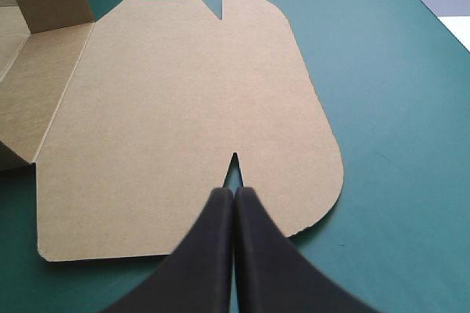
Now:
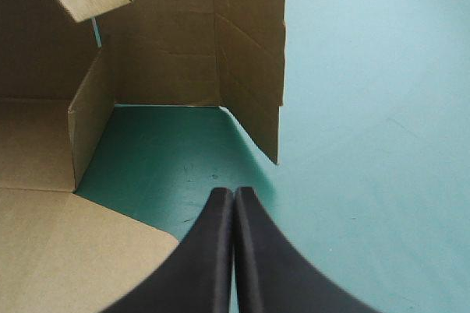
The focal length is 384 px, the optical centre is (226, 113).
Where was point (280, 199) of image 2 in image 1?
hidden
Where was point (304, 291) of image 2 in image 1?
on the gripper
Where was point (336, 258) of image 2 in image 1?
hidden
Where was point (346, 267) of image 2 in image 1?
hidden
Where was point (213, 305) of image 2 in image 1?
on the gripper
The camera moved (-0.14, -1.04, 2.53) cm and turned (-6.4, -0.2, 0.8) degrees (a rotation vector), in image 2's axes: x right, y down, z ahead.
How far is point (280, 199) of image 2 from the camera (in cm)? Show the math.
In image 1: hidden, so can't triangulate
Estimated depth ≈ 29.1 cm
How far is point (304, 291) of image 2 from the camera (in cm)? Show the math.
In image 1: it moves with the camera, so can't triangulate
Estimated depth ≈ 6.7 cm
